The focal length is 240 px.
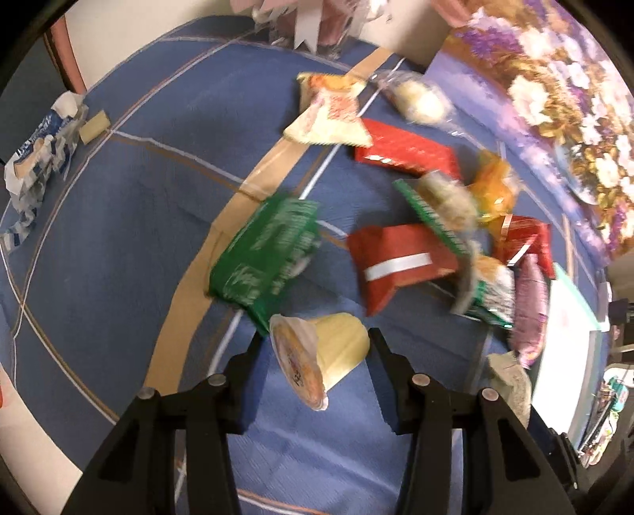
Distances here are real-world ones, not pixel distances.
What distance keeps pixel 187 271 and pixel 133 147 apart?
14.9 cm

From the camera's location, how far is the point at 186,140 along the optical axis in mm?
171

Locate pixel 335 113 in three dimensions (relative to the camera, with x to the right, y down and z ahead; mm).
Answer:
(15, -123, 159)

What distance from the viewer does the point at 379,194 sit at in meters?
0.186

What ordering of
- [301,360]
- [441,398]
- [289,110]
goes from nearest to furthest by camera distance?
[441,398] → [301,360] → [289,110]

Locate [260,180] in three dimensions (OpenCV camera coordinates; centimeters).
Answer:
(-4.2, -7.0, 17.2)

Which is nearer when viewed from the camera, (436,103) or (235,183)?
(235,183)

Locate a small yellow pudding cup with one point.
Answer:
[321,356]

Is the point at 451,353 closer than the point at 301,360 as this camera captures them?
No

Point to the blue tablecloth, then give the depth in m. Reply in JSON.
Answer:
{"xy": [119, 237], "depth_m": 0.142}

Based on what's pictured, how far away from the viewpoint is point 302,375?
9.4cm

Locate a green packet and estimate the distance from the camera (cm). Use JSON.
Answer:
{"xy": [265, 253], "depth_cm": 13.5}

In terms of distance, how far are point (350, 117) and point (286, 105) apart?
0.078 metres

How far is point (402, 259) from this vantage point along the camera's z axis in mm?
149

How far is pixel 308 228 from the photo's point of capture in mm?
142

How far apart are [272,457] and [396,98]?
346mm

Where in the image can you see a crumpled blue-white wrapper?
(39, 158)

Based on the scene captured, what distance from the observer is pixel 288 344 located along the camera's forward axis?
9.7 centimetres

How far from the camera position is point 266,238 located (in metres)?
0.138

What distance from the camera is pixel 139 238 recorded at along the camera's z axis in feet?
0.478

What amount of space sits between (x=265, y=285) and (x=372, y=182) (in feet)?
0.407
